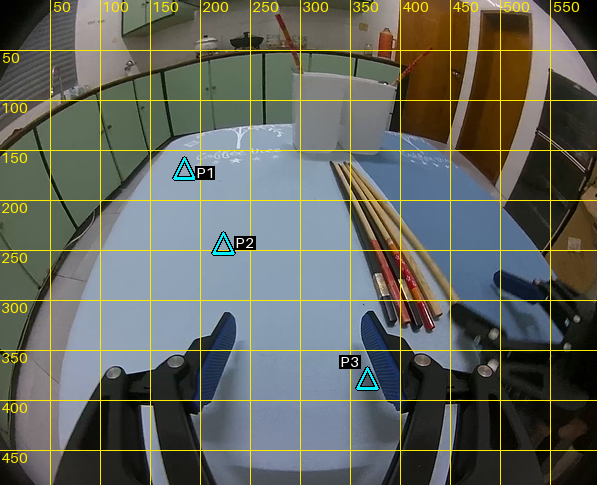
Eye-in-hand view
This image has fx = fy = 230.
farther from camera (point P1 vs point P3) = point P1
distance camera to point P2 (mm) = 188
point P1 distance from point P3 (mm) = 331
